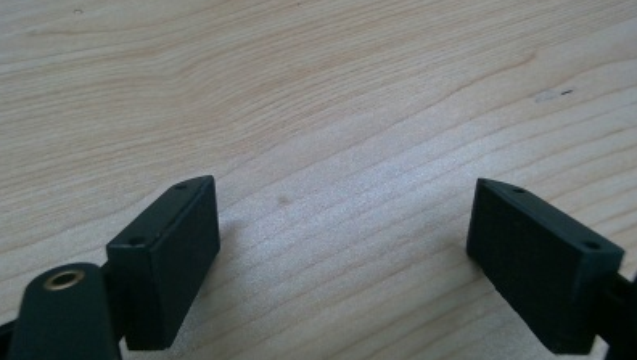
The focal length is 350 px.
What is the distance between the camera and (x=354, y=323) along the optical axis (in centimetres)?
9.6

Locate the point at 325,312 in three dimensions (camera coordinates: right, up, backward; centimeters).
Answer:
(0.2, -3.7, -9.7)

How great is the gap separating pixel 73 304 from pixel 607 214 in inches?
5.69

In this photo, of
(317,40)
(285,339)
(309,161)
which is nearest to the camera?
(285,339)

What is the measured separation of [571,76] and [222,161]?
5.59 inches

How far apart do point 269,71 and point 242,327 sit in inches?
3.73

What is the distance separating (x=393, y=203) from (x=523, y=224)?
0.144 ft

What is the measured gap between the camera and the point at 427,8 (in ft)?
0.526

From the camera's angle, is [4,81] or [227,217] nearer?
[227,217]

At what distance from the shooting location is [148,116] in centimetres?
12.7

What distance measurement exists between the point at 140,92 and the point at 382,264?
0.109 m

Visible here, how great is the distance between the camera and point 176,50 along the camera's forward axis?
144 mm

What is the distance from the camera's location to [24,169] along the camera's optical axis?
0.115 metres

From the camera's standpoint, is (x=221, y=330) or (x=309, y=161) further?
(x=309, y=161)

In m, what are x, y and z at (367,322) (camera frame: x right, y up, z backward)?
(0.013, -0.039, -0.096)

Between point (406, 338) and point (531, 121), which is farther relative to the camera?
point (531, 121)

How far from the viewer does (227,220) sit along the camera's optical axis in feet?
0.358

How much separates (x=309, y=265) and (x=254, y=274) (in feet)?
0.053

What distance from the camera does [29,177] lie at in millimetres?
114

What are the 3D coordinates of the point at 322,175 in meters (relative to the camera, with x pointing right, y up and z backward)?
(0.001, 0.001, -0.118)

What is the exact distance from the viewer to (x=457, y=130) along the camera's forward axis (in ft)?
0.420

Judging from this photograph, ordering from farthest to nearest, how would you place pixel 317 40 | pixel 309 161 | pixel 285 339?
pixel 317 40 > pixel 309 161 > pixel 285 339

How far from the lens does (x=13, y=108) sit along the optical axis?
12.7 centimetres
